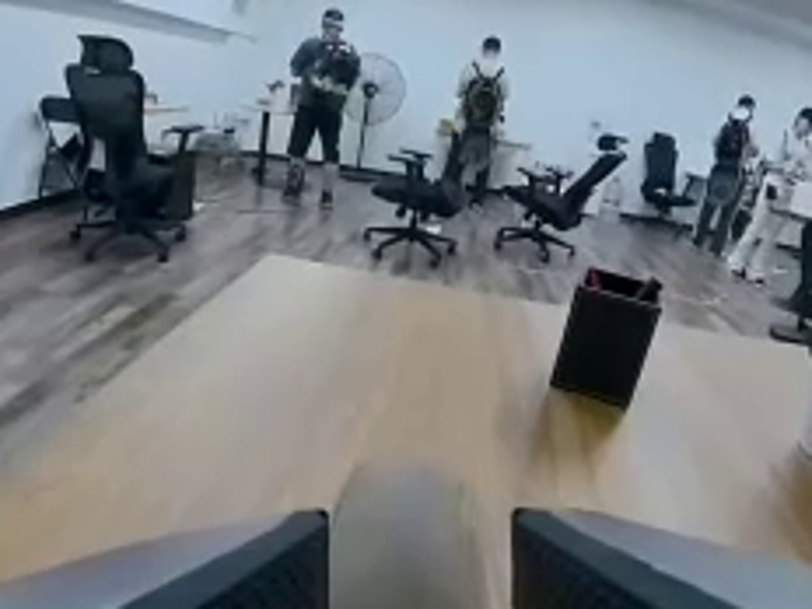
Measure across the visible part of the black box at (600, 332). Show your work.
True span ≈ 8.5 cm
Edges: (569, 323), (649, 348)
Apparent span = sqrt((649 - 569)^2 + (348 - 323)^2) = 84 px
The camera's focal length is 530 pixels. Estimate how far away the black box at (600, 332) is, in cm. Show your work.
Depth = focal length * true span / apparent span = 530 * 8.5 / 84 = 53.6 cm
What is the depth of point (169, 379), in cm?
44.2
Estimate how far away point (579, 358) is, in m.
0.530
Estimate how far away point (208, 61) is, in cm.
491.2
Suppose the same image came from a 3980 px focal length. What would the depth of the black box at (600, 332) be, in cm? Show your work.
Depth = focal length * true span / apparent span = 3980 * 8.5 / 84 = 402.7 cm
